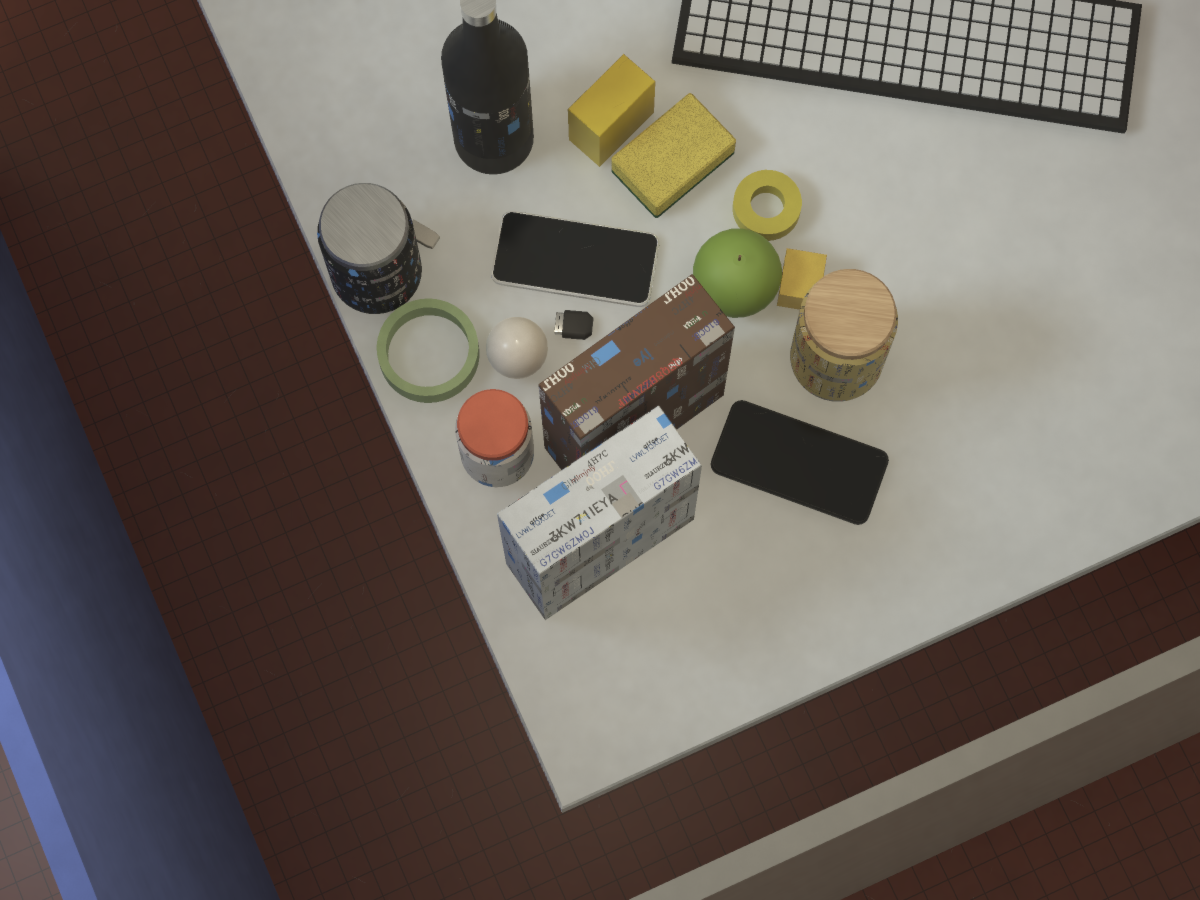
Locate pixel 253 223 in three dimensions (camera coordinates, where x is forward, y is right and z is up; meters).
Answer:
(3.041, -0.421, 0.275)

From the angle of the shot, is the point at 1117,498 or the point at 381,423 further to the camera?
the point at 381,423

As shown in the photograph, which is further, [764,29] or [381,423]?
[381,423]

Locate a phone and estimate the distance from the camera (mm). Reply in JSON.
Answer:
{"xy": [575, 258], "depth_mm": 2331}

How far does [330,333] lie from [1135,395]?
1.080 m

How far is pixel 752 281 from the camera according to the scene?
225.9cm

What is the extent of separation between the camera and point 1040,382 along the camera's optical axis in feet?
7.571

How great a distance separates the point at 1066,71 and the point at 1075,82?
0.014 meters

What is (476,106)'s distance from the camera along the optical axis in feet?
7.224

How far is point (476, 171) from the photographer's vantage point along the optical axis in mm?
2362

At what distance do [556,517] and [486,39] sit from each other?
0.411m

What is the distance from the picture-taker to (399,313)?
7.549 ft

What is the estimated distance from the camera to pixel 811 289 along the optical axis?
2.185 m

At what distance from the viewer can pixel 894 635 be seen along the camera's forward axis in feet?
7.376

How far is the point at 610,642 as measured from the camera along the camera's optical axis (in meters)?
2.247

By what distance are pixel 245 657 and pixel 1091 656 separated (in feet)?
3.221

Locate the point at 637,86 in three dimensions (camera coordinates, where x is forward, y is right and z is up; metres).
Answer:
(2.300, 0.034, 0.334)
